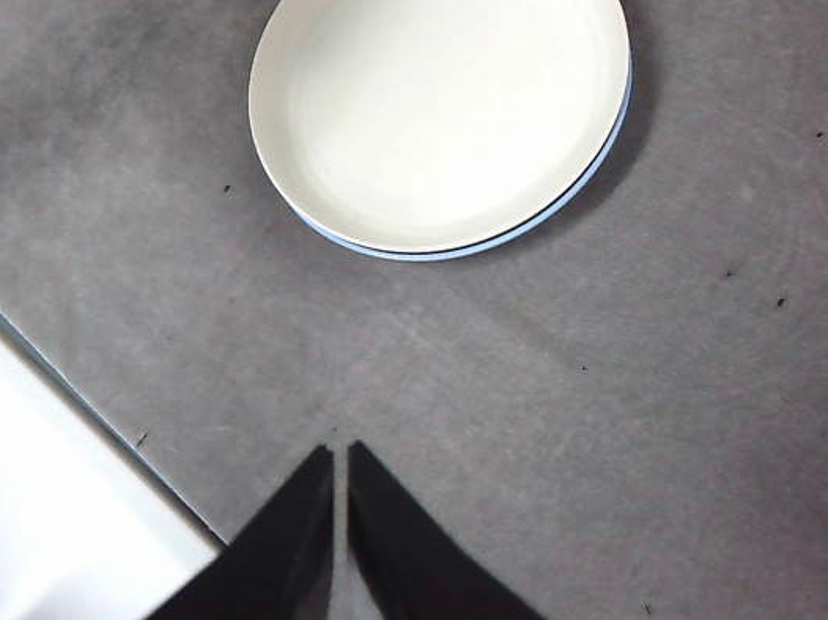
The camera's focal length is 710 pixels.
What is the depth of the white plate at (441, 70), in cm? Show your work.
Real span ≈ 20.7 cm
Edges: (251, 87), (625, 87)
Span in the image = 625 - 251 = 374 px
Depth = focal length * real span / span in the image = 710 * 20.7 / 374 = 39.3 cm
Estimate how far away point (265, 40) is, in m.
0.427
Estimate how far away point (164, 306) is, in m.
0.423
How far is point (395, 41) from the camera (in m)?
0.425
